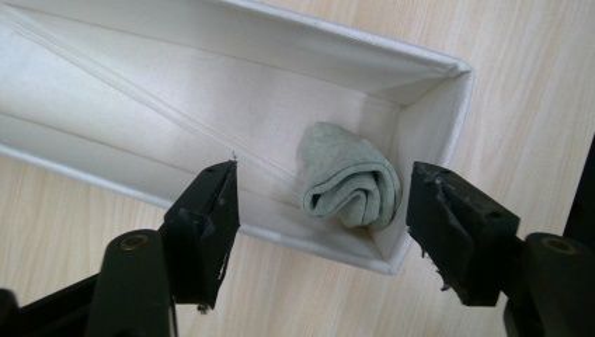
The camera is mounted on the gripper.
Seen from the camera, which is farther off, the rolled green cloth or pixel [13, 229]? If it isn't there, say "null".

Pixel [13, 229].

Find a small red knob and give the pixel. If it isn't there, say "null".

null

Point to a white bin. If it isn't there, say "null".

[141, 90]

